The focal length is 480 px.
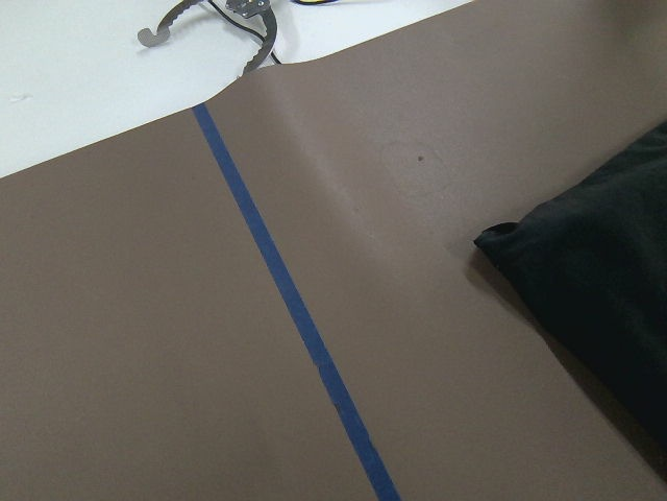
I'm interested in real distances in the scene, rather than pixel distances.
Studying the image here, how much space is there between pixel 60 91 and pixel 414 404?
0.477 metres

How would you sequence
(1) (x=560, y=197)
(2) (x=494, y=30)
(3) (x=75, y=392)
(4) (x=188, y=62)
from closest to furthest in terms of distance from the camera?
(3) (x=75, y=392) < (1) (x=560, y=197) < (2) (x=494, y=30) < (4) (x=188, y=62)

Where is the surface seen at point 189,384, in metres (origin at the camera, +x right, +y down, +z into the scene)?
(-0.081, 0.073, 0.270)

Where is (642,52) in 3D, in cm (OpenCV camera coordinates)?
(23.7, -15.4, 37.1)

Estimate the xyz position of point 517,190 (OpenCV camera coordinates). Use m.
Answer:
(0.121, -0.042, 0.321)

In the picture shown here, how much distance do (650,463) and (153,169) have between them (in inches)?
13.45

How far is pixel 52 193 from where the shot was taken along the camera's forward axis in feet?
1.069

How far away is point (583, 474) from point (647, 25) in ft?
1.139

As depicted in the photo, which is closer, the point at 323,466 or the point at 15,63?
the point at 323,466

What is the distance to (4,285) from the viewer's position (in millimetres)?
298

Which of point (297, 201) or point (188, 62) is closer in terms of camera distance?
point (297, 201)

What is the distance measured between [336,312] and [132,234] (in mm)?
141

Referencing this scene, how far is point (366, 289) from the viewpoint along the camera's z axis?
29.2cm

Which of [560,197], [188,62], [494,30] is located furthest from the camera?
[188,62]

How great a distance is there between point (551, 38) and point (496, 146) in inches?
4.71

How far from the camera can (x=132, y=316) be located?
11.33 inches

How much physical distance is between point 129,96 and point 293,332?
0.353m

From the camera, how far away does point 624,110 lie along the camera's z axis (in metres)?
0.347

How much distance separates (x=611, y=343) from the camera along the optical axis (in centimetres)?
26.1

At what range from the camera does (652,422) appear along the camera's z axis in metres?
0.249

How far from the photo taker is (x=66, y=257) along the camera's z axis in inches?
12.02

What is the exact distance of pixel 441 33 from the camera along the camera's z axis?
1.261ft

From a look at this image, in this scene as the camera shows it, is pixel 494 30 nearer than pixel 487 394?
No
